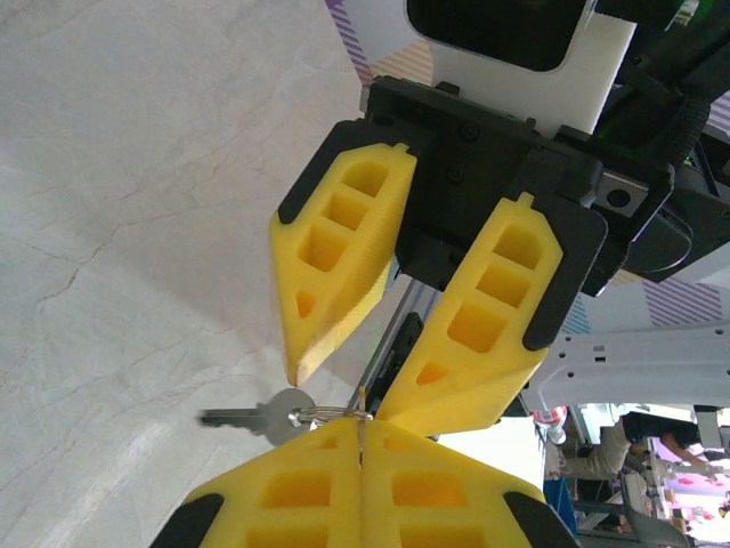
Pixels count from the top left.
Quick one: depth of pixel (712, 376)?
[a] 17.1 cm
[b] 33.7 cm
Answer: [b]
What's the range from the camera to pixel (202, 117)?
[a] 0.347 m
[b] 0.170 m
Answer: [a]
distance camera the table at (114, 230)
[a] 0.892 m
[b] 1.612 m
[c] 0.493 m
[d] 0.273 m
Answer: [d]
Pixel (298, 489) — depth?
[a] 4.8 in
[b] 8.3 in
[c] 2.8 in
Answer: [c]
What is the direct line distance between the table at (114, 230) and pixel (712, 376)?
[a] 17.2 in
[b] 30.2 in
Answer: [a]
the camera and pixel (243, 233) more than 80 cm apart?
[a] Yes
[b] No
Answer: [b]
